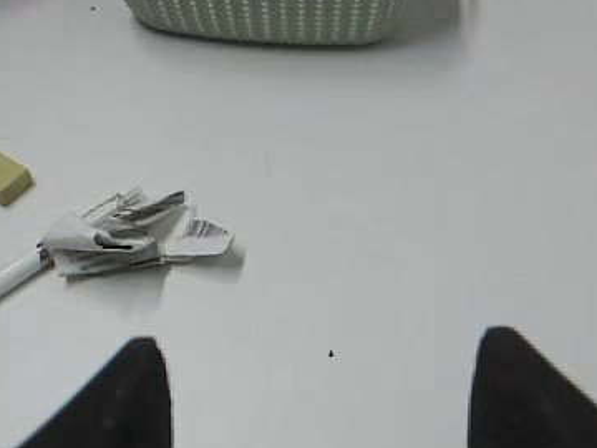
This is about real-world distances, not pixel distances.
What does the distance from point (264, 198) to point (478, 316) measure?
129 millimetres

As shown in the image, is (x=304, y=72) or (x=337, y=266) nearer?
(x=337, y=266)

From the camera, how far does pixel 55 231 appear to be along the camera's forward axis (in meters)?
0.399

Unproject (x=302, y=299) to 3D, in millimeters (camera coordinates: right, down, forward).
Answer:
(2, 37, 396)

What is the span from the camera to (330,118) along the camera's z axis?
1.551ft

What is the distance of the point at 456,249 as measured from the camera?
16.22 inches

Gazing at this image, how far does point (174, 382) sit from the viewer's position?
371mm

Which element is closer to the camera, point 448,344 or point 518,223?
point 448,344

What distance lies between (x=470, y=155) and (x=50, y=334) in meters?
0.239

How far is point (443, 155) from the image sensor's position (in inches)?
17.83

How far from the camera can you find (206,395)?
366 mm

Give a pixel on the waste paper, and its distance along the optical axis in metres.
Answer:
(138, 238), 0.413 metres

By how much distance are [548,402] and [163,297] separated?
320mm

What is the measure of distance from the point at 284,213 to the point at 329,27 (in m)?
0.130

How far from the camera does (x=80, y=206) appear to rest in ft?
1.431

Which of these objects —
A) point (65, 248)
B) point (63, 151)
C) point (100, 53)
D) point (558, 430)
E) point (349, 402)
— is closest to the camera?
point (558, 430)

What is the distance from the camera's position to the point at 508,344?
0.367ft

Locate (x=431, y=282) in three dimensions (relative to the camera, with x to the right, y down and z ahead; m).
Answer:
(0.066, 0.029, 0.399)
